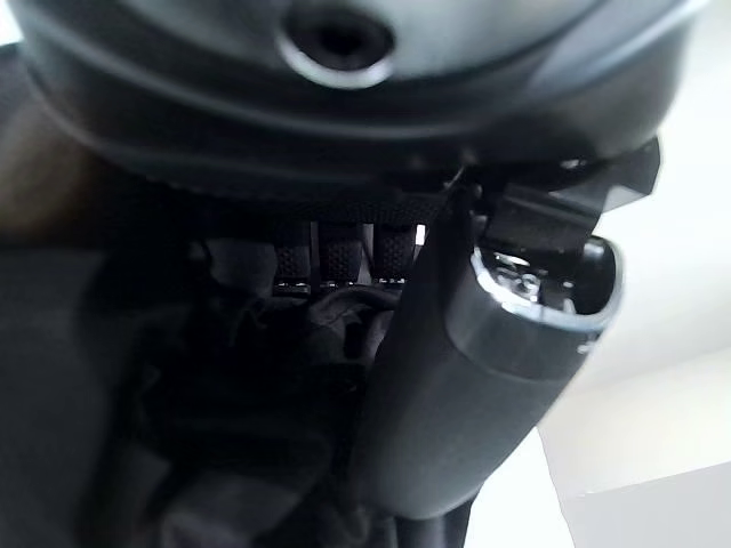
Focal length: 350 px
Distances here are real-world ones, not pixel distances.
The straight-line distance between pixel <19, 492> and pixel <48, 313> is 4.1 centimetres.
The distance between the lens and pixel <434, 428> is 7.9 centimetres.
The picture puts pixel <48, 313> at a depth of 8.0 centimetres.
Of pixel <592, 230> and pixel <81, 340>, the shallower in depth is pixel <592, 230>.
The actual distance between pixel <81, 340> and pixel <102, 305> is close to 1.0 centimetres.
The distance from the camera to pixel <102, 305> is 8.6 centimetres.
